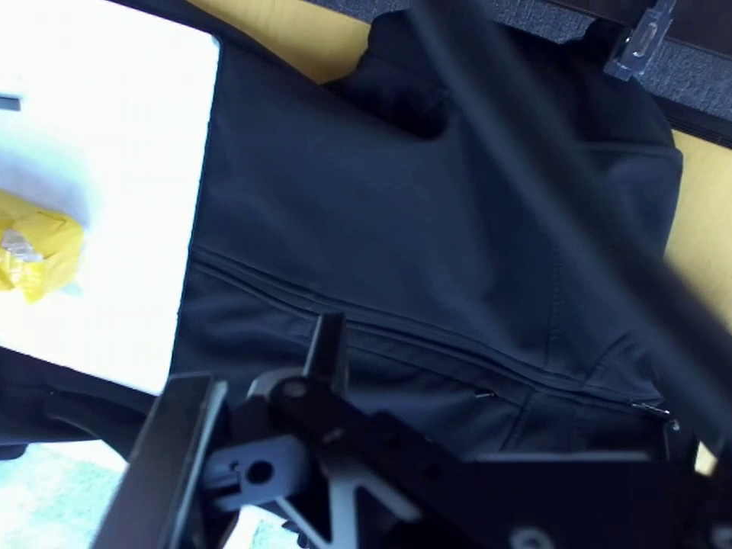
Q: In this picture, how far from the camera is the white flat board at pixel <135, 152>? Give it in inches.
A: about 16.5 inches
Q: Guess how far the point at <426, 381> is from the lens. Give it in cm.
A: about 45.1 centimeters
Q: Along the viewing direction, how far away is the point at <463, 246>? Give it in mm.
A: about 391 millimeters
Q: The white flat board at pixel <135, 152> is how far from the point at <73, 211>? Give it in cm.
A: about 7.4 centimeters
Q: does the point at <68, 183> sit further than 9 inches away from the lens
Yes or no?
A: yes
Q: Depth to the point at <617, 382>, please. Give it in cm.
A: about 41.6 centimeters
